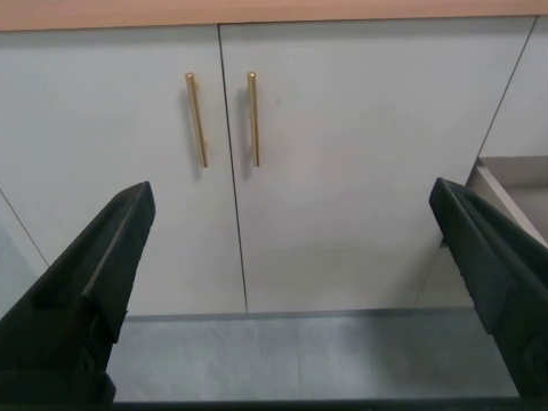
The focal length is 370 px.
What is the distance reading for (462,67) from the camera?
50.6 centimetres

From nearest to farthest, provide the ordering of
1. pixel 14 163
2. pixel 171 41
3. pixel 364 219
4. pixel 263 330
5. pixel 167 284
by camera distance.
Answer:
pixel 171 41 < pixel 14 163 < pixel 364 219 < pixel 167 284 < pixel 263 330

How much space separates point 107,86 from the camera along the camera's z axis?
48.8 cm

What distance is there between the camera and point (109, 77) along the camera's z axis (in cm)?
48.0

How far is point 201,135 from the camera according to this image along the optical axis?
0.520m

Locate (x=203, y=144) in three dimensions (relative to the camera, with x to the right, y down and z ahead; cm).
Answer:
(-10.1, -8.7, 53.1)

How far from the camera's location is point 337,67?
0.495 metres

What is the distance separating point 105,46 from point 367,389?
0.843m

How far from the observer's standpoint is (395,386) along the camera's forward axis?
84.6 cm

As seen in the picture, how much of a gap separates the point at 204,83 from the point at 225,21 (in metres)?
0.090

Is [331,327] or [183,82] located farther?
[331,327]

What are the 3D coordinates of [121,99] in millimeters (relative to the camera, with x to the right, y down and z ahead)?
(-209, -144, 502)

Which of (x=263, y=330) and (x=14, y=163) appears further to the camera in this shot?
(x=263, y=330)

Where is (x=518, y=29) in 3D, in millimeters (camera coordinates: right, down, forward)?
(311, -224, 473)

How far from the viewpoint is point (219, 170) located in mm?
597

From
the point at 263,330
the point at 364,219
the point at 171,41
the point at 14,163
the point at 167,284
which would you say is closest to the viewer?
the point at 171,41

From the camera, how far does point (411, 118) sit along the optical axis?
55.5cm

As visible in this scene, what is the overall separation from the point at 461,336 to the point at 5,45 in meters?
1.079

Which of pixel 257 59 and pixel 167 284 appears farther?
pixel 167 284

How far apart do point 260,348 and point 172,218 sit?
1.448 feet

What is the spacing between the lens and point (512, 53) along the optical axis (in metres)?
0.496

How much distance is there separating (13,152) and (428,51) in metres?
0.605

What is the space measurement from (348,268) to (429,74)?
0.421 m
